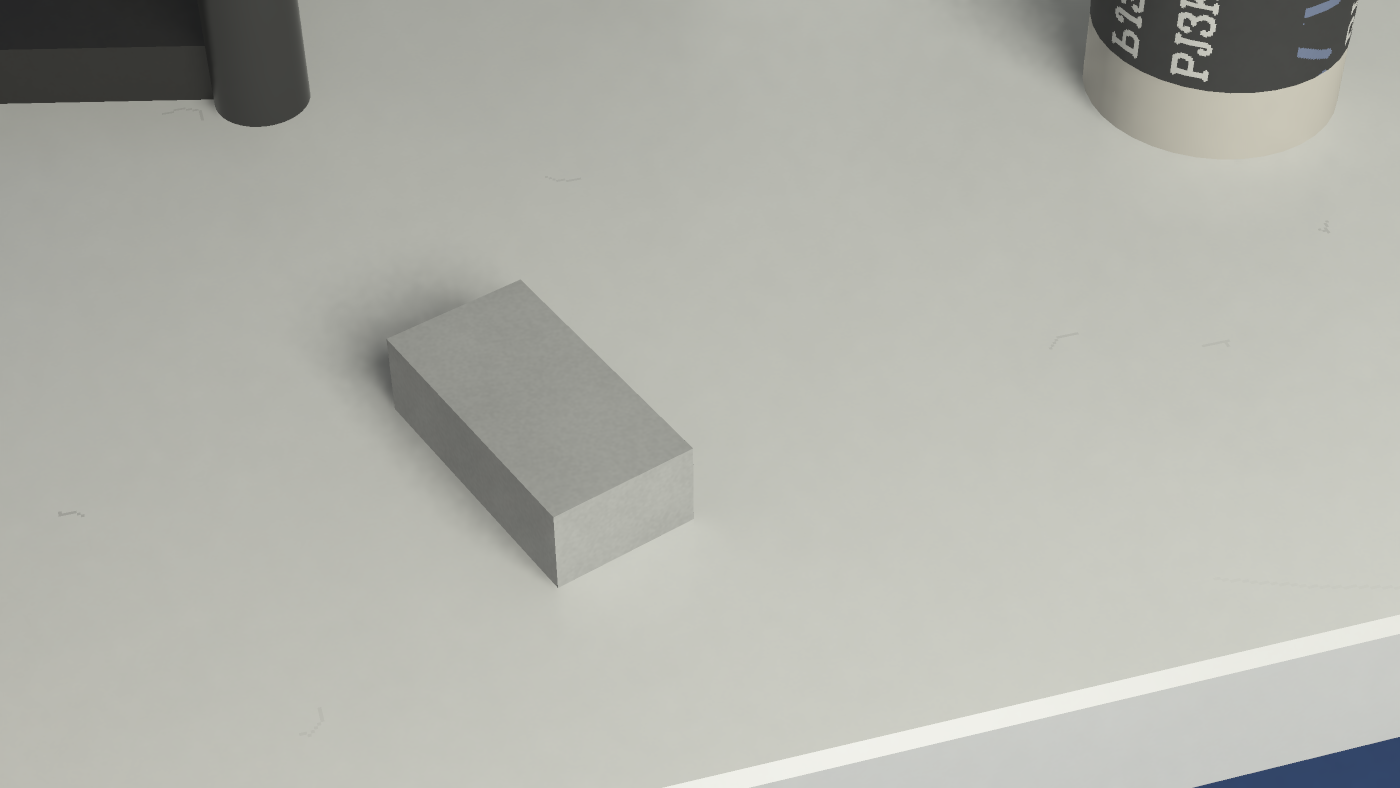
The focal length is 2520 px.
Q1. Please determine how far apart the block seen at [542, 431] and the spot at pixel [690, 556] are. Give it in metres.
A1. Somewhere around 0.030 m.

Q2. Please determine how far apart the spot at pixel [205, 76] and the spot at pixel [1227, 140] are. Give it in metres.
A2. Somewhere around 0.191 m.

Q3. Please determine how far apart the spot at pixel [249, 55] and the spot at pixel [586, 375] are. Give it in metres.
A3. Somewhere around 0.108 m.

Q4. Please determine how far apart the spot at pixel [911, 595] and the spot at pixel [610, 435] are. Give it in metres.
A4. Somewhere around 0.052 m.

Q5. How much distance separates the camera from the spot at pixel [1227, 140] (metres)?
A5. That's 0.461 m.

Q6. Ranking the spot at pixel [205, 76] and the spot at pixel [690, 556] by distance from the camera, which comes out farther?
A6. The spot at pixel [205, 76].

Q7. Which is nearer to the camera, would you say: the spot at pixel [249, 55] or the block seen at [542, 431]?
A7. It looks like the block seen at [542, 431] is nearer.

